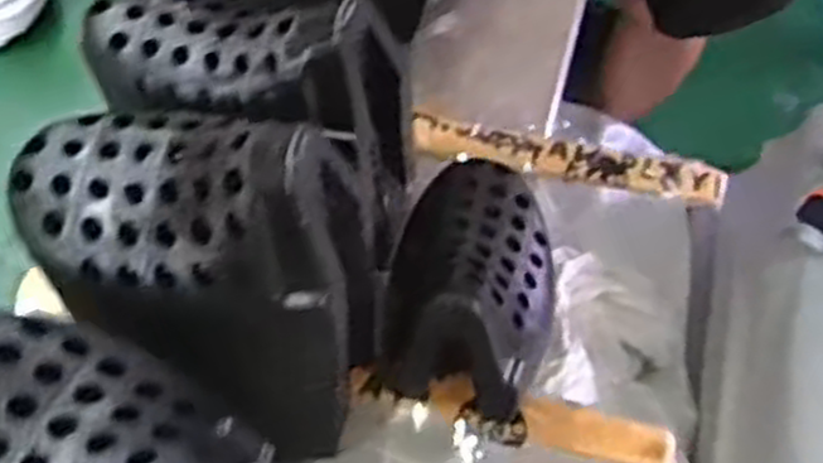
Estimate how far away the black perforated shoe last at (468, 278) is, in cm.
45.1
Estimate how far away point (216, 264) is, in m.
0.348
